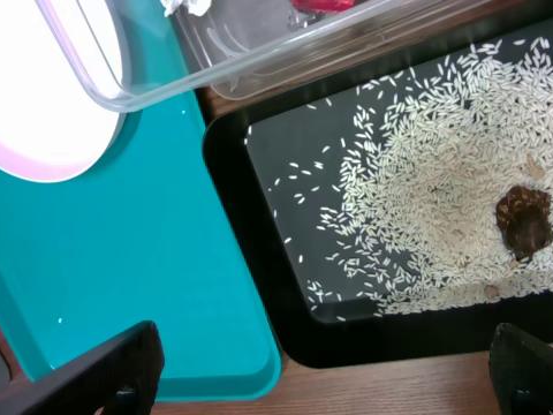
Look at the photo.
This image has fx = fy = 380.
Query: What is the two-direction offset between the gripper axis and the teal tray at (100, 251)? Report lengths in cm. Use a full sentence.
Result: To line the gripper up with the teal tray at (100, 251) in its own frame, it should move 20.3 cm left and 10.6 cm down.
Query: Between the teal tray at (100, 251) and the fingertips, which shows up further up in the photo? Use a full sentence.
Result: The teal tray at (100, 251) is further up in the photo.
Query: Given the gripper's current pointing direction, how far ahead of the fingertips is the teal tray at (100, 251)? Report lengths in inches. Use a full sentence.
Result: Ignoring sideways offset, the teal tray at (100, 251) is ahead of the fingertips along the tool axis by 8.5 in.
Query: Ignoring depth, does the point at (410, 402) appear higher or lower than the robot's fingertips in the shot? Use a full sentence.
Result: In the shot, the point at (410, 402) appears lower than the robot's fingertips.
